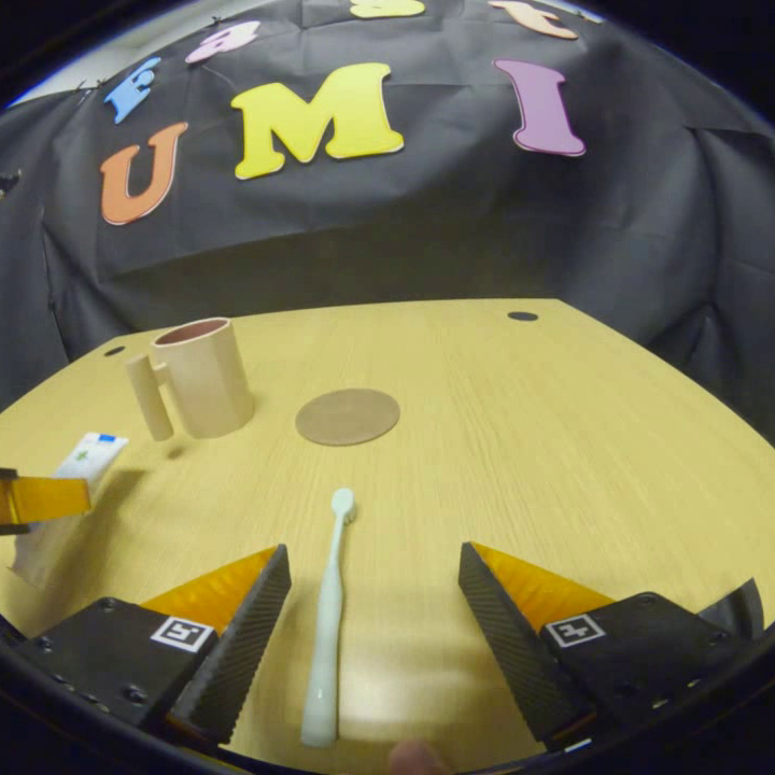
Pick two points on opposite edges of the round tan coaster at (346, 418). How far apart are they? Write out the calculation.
Actual span ≈ 9.0 cm
Opposite edges: (296, 417), (398, 417)
Span in the image = 398 - 296 = 102 px
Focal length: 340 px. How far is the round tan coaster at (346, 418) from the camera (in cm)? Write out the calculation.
Distance = focal length × actual span / span in the image = 340 × 9.0 / 102 = 30.0 cm
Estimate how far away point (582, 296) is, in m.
0.566
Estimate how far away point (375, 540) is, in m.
0.175
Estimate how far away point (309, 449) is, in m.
0.257
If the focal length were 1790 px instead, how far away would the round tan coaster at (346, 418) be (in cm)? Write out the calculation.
Distance = focal length × actual span / span in the image = 1790 × 9.0 / 102 = 157.9 cm
